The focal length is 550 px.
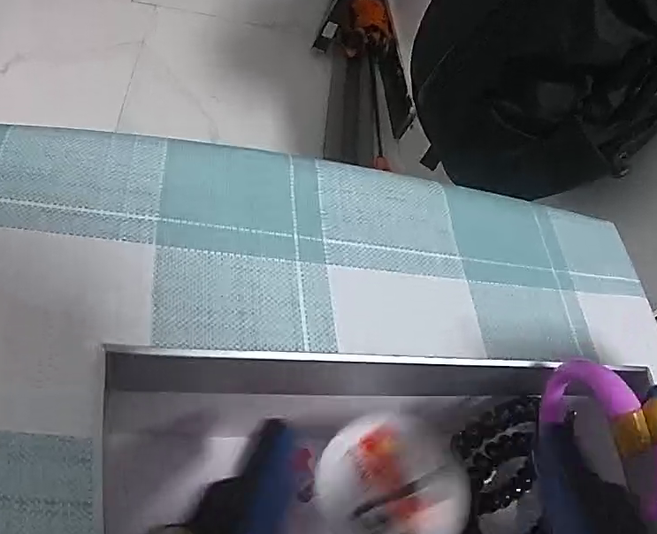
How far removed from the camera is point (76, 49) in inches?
31.70

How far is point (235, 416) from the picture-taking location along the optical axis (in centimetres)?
15.3

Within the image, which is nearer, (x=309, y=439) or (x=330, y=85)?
(x=309, y=439)

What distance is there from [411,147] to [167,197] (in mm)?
713

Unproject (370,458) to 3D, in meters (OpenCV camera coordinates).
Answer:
(0.011, 0.053, 0.143)

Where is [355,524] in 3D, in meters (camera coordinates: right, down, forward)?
(0.006, 0.070, 0.137)

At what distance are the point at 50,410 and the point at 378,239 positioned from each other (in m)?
0.154

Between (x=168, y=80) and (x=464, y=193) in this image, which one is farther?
(x=168, y=80)

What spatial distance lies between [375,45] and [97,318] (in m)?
0.945

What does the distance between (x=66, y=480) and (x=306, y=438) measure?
0.254 feet

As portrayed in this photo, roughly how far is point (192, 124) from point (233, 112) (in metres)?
0.078

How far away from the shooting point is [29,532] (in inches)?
5.09

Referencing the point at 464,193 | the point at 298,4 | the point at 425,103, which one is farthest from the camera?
the point at 298,4

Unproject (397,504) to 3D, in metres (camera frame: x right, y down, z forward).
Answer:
(0.017, 0.064, 0.137)

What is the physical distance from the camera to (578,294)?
0.275 metres

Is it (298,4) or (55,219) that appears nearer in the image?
(55,219)

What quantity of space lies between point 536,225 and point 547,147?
0.179 metres

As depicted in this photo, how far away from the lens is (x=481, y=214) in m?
0.280

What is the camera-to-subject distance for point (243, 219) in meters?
0.222

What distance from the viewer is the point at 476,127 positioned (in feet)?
1.545

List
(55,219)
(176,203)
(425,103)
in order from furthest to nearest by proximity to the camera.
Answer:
1. (425,103)
2. (176,203)
3. (55,219)

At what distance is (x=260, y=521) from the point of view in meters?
0.090

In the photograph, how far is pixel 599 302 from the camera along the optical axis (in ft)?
0.916
